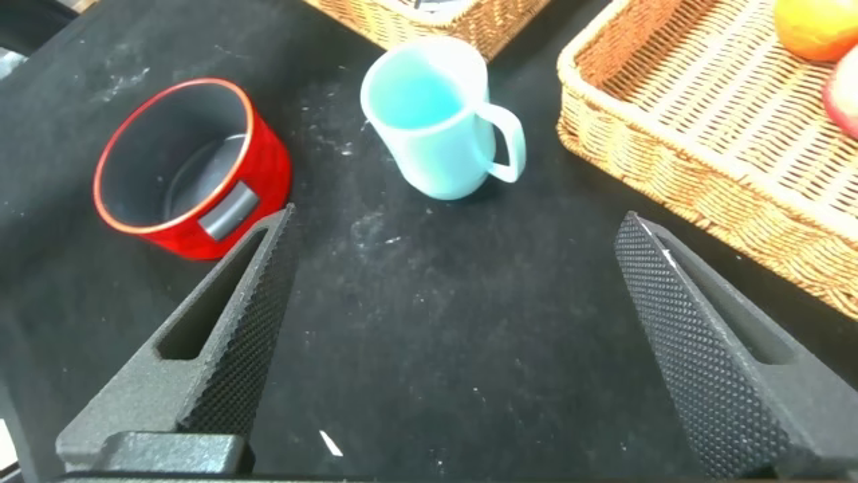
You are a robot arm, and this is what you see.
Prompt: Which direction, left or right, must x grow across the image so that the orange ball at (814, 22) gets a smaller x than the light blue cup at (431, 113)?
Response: left

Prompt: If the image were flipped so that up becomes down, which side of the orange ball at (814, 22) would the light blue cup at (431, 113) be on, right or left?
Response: left

